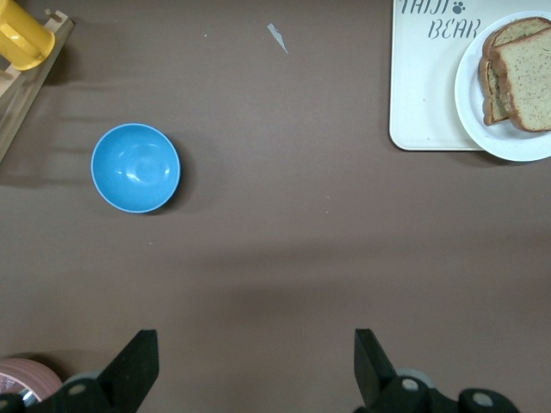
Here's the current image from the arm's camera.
Q: Which side of the image would the blue bowl near column 134, row 167 move toward on its way to the plate near column 511, row 144, the left or the right?
(A) right
(B) left
A: A
Q: Is the blue bowl near column 134, row 167 too wide to be grasped by fingers that can open only to 0.3 meters?
(A) No
(B) Yes
A: A
